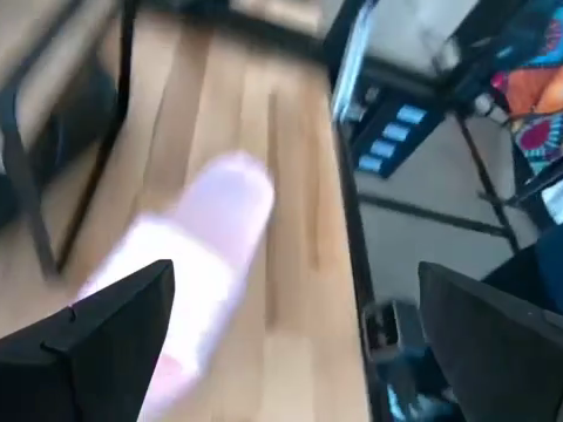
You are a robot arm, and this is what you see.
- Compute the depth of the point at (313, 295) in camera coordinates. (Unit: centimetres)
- ~37.5 cm
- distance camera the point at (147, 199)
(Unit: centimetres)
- ~36.4 cm
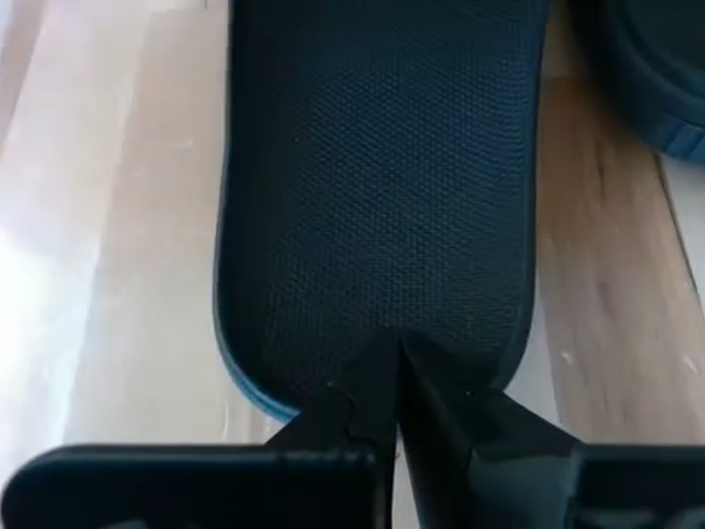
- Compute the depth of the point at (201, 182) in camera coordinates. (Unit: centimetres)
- ~15.8 cm
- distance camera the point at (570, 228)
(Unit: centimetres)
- ~14.2 cm
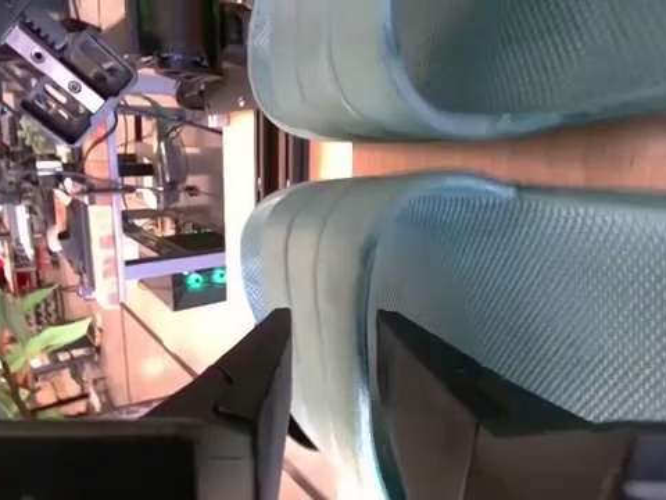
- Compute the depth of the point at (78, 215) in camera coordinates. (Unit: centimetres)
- ~129.7 cm
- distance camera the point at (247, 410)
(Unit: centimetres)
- ~5.8 cm
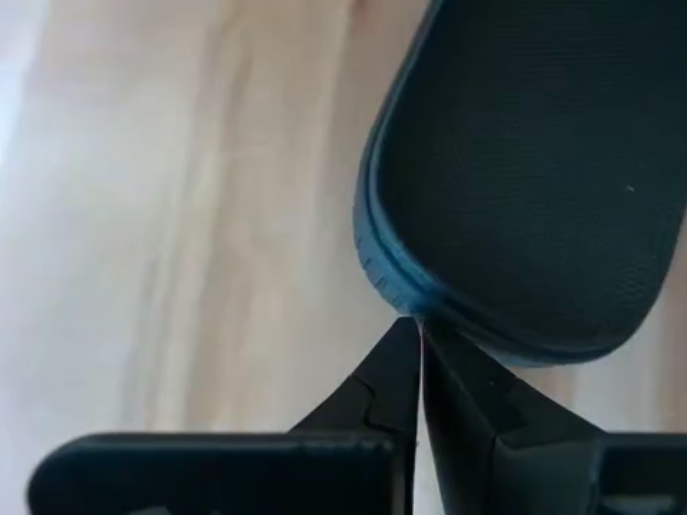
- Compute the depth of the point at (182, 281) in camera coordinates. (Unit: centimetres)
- ~13.9 cm
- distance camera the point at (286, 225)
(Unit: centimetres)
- ~14.3 cm
